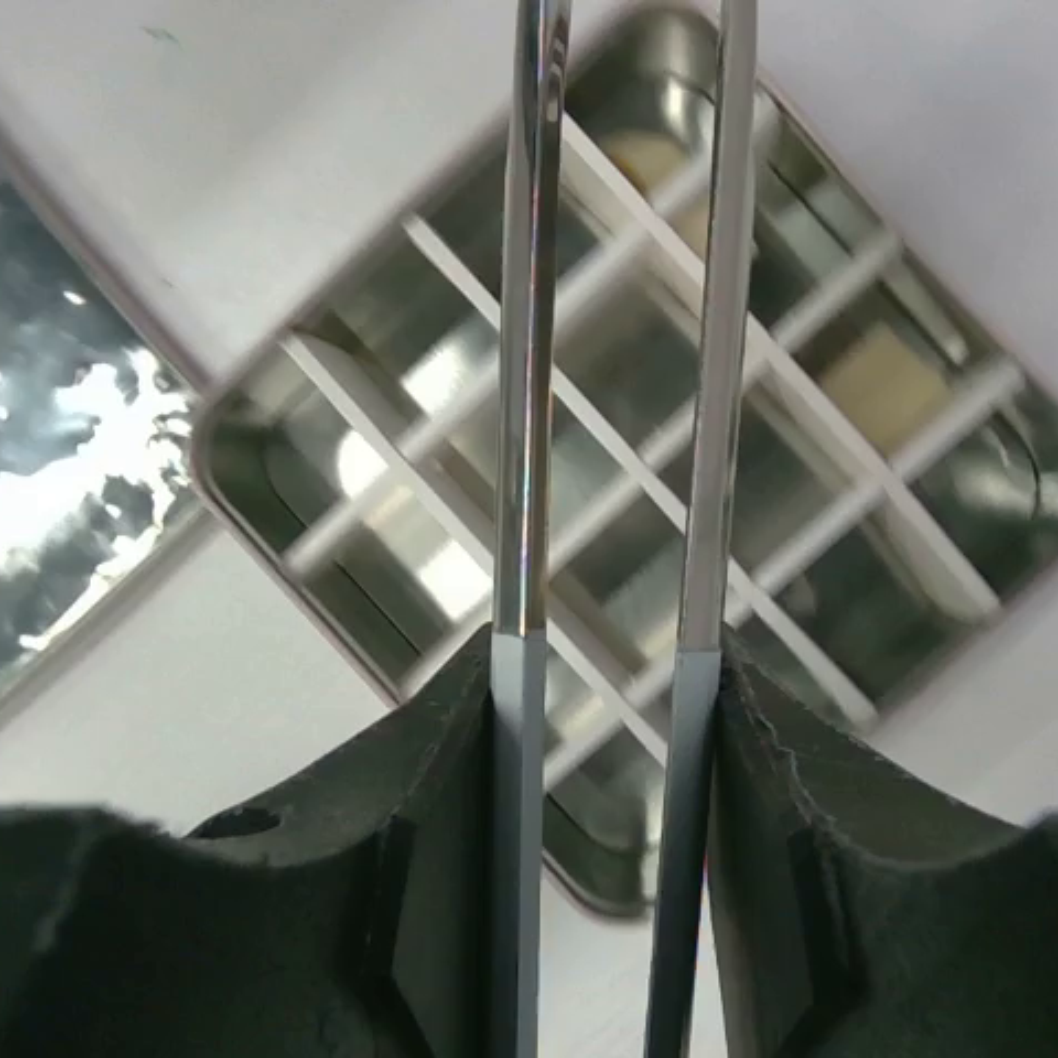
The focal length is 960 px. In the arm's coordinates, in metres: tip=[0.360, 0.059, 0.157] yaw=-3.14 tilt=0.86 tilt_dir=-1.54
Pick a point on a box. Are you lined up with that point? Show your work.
Box: at (1008, 530)
Spot straight below the gripper: (623, 572)
Offset right in the picture ≈ 0.115 m
Offset up in the picture ≈ 0.013 m
Picture right, in the arm's axes = (cos(yaw), sin(yaw)) = (cos(-3.14), sin(-3.14)) = (-1.000, -0.002)
Picture up, in the arm's axes = (-sin(yaw), cos(yaw)) = (0.002, -1.000)
Move = offset right · picture right + offset up · picture up = 0.115 · (-1.000, -0.002) + 0.013 · (0.002, -1.000) = (-0.115, -0.013) m
Goal = tip + move = (0.360, 0.059) + (-0.115, -0.013) = (0.245, 0.046) m
Length of the move = √((-0.115)² + (-0.013)²) = 0.116 m
Lined up (within 0.02 m)? 0.116 ≥ 0.02, so no
